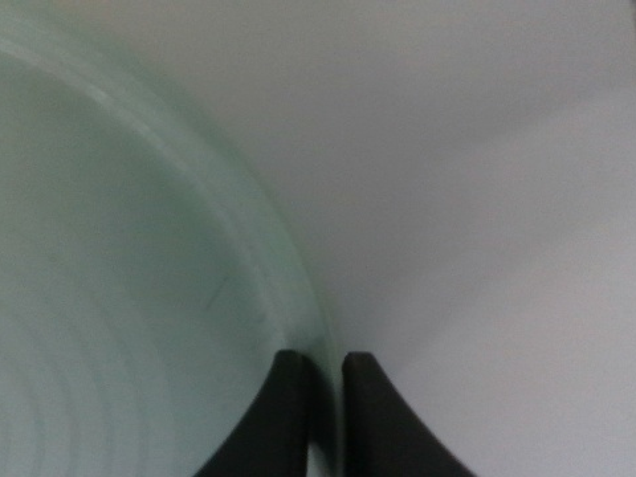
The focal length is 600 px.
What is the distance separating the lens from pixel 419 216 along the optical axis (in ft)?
0.429

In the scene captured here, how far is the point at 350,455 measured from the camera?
101mm

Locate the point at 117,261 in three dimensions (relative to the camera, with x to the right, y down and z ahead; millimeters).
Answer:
(-42, 5, 124)

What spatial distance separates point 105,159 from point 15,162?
0.018m

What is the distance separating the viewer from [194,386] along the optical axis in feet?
0.424

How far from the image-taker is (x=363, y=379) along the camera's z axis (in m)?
0.104

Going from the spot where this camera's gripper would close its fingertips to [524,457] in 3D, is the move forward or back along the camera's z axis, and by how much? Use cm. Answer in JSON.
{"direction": "forward", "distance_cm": 2.2}

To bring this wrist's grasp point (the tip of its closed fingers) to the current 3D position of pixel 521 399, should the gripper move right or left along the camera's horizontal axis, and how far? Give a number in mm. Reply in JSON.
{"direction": "right", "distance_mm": 45}

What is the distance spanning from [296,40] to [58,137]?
5.2 cm

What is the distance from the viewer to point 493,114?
5.04 inches

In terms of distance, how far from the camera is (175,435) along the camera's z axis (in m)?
0.131

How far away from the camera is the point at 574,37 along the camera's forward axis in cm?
12.7

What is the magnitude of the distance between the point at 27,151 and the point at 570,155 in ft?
0.370

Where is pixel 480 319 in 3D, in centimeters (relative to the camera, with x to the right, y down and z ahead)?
(3.6, 1.8, 13.5)

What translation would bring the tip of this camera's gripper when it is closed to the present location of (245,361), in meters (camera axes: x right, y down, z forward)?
(-0.016, -0.006, 0.010)

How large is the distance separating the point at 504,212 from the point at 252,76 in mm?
61

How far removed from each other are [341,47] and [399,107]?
0.017m

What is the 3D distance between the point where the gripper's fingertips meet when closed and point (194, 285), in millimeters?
36

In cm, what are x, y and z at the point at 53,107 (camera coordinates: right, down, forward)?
(-5.3, -2.6, 11.9)

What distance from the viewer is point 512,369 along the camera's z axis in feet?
0.450

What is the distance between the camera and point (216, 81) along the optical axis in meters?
0.124

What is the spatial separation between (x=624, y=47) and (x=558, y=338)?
63 millimetres
